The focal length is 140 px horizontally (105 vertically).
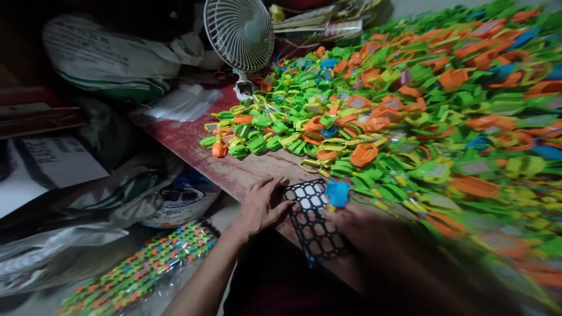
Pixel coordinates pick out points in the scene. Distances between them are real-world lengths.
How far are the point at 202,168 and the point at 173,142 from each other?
177 millimetres

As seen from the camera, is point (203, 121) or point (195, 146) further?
point (203, 121)

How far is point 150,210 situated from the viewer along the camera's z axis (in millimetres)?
607

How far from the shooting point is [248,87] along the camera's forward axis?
60.7 centimetres

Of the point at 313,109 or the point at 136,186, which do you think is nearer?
the point at 313,109

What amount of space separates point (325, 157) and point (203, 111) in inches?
19.58

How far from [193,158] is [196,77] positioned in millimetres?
558

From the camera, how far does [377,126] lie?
0.319 metres

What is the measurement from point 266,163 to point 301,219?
0.646 ft

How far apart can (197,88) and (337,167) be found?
2.347ft

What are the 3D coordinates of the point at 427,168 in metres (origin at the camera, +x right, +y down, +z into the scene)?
(0.303, 0.028, 0.276)

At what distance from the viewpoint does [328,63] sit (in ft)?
1.630

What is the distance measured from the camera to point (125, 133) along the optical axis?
20.32 inches

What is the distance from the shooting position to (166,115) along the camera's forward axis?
0.513 metres

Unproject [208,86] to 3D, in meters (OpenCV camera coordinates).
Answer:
(-0.317, -0.446, 0.638)

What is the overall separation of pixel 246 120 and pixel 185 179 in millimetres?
523

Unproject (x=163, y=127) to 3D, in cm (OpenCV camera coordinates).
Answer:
(-39.7, -14.3, 48.4)

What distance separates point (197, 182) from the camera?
69.5 cm

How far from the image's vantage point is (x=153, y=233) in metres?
0.768

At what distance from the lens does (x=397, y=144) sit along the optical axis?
296mm

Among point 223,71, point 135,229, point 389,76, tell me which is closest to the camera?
point 389,76

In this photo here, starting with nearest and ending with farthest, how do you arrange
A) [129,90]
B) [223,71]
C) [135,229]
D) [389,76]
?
[389,76]
[129,90]
[223,71]
[135,229]

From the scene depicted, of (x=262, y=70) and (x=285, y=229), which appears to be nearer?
(x=285, y=229)
